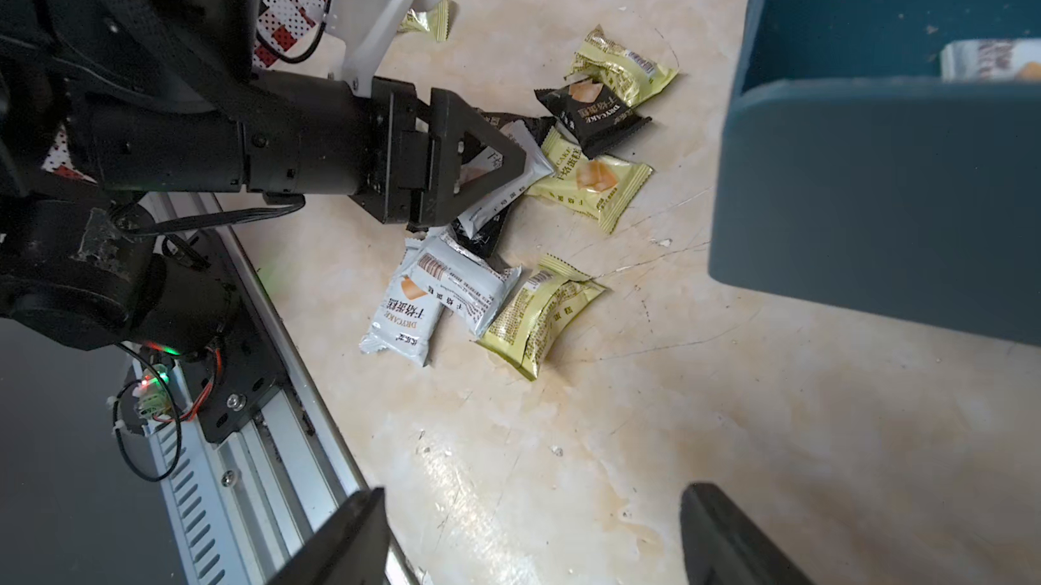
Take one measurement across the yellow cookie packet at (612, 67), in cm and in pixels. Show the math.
Physical span ≈ 6.9 cm
Edges: (579, 48), (656, 94)
Span in the image = √((656 - 579)² + (94 - 48)²) = 90 px
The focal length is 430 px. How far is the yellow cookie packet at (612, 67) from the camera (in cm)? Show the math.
Distance = focal length · physical span / span in the image = 430 · 6.9 / 90 = 33.0 cm
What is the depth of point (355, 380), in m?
0.318
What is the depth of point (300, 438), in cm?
31.0
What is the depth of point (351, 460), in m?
0.297
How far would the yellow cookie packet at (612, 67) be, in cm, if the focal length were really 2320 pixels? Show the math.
Distance = focal length · physical span / span in the image = 2320 · 6.9 / 90 = 177.9 cm
